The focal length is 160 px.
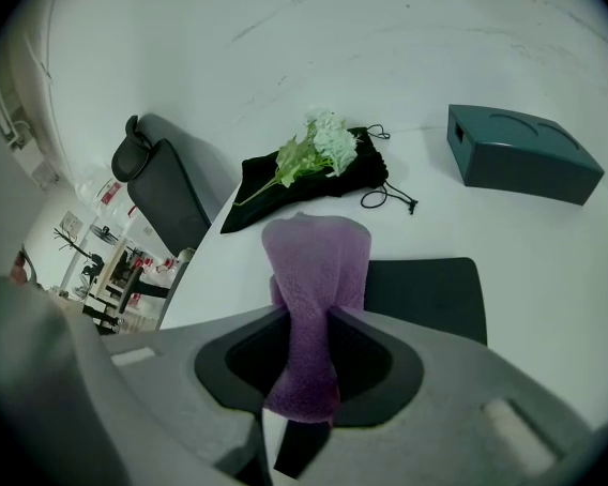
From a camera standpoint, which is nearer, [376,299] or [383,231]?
[376,299]

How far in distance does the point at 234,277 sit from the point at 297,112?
36.4 centimetres

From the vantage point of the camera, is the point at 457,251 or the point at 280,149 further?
the point at 280,149

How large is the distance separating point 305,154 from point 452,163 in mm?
242

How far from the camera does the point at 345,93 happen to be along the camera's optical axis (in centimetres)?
23.9

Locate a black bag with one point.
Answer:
(332, 182)

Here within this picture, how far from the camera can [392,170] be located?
22.3cm

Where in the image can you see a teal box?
[521, 155]

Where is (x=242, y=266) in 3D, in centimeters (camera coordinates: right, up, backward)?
(-9.6, -3.7, -24.5)

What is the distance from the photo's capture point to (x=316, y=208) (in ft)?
0.81

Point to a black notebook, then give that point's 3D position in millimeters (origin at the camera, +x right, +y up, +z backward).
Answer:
(427, 293), at (103, -45, -113)

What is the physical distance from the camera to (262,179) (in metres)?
0.37

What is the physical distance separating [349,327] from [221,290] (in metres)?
0.22

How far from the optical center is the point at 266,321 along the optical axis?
0.08 metres

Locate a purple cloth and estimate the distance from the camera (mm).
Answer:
(314, 262), 107 mm

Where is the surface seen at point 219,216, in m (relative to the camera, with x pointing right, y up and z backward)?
(-0.207, 0.062, -0.370)

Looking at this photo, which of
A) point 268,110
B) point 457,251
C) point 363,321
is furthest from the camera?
point 268,110

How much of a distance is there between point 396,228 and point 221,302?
0.26m

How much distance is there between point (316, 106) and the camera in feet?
0.91

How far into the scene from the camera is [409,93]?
19.7 cm

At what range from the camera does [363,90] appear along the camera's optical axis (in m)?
0.22
